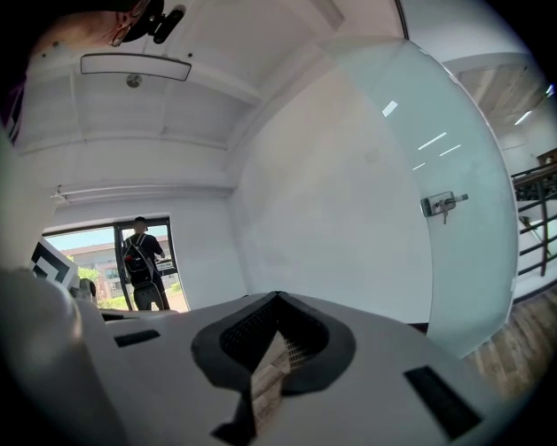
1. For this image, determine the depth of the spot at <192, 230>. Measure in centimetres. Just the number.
192.7
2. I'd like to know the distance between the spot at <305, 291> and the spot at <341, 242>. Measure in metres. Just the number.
0.702
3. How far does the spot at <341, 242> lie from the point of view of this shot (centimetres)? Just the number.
108.0
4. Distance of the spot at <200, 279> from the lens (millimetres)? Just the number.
1801
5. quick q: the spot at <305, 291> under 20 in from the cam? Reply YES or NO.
NO.
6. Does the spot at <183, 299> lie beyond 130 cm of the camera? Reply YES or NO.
YES.
